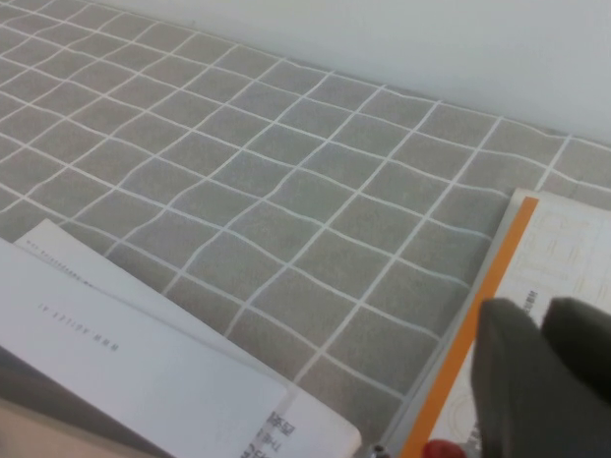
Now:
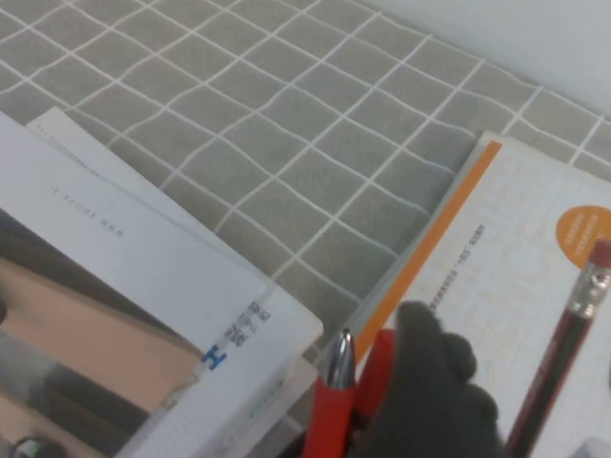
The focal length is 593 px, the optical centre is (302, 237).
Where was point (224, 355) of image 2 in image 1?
out of view
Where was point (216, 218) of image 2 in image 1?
[227, 318]
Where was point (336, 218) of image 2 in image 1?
[363, 302]
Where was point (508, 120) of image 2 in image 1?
[540, 174]
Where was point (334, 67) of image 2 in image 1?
[341, 145]
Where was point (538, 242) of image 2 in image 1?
[603, 303]
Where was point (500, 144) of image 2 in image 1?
[536, 201]
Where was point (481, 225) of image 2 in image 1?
[532, 291]
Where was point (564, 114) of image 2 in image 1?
[600, 161]
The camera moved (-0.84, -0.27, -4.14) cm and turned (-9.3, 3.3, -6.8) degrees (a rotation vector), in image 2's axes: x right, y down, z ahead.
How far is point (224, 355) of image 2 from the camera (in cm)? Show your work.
Match in image 1: out of view, so can't triangulate
Depth by eye ≈ 27.5 cm
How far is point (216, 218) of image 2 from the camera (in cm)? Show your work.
Match in image 1: (227, 318)
Lens distortion: small
With the camera's turn undone = (227, 318) rotated by (9.3, -3.3, 6.8) degrees = (189, 210)
Shift in x = 189 − 216 = -27 px
Pixels from centre = 189 − 302 = -113 px
Depth = (focal length × move right − pixels from centre × move ahead) ÷ shift = (593 × (-0.84) − (-113) × (-4.14)) ÷ (-27) = (-498.12 − 467.82) ÷ (-27) = -965.94 ÷ (-27) = 35.8 cm
